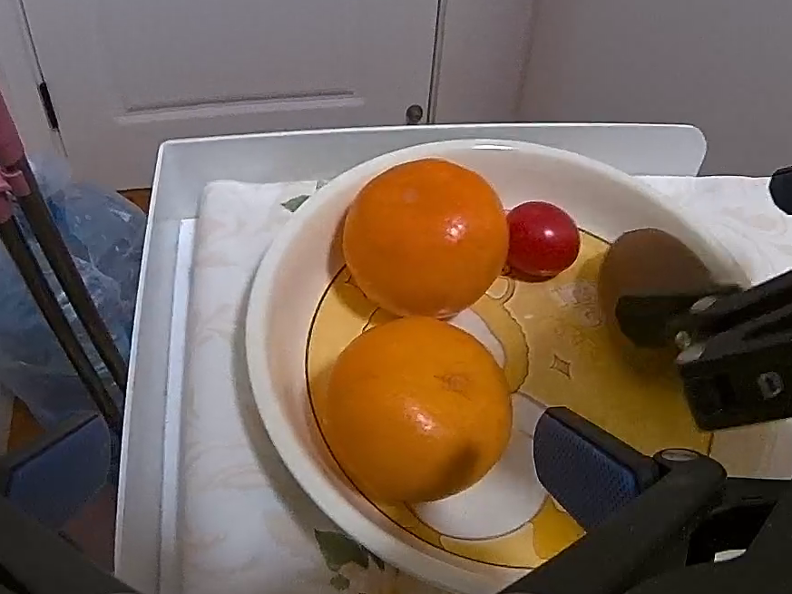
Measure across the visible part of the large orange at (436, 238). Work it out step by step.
True size ≈ 6.1 cm
Edges: (342, 238), (507, 238)
Size in pixels = 507 − 342 = 165 px
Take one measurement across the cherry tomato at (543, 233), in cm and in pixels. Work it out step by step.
True size ≈ 3.1 cm
Edges: (543, 201), (544, 277)
Size in pixels = √((544 − 543)² + (277 − 201)²) = 76 px
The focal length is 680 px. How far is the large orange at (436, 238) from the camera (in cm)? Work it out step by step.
Depth = focal length × true size ÷ size in pixels = 680 × 6.1 ÷ 165 = 25.1 cm
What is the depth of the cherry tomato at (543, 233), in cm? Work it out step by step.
Depth = focal length × true size ÷ size in pixels = 680 × 3.1 ÷ 76 = 27.7 cm
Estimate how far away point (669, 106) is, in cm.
79.0
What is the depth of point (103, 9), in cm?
111.0
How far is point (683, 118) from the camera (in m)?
0.757
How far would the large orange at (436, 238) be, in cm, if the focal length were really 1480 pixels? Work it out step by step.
Depth = focal length × true size ÷ size in pixels = 1480 × 6.1 ÷ 165 = 54.7 cm
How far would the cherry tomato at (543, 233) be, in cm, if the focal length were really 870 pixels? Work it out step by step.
Depth = focal length × true size ÷ size in pixels = 870 × 3.1 ÷ 76 = 35.5 cm
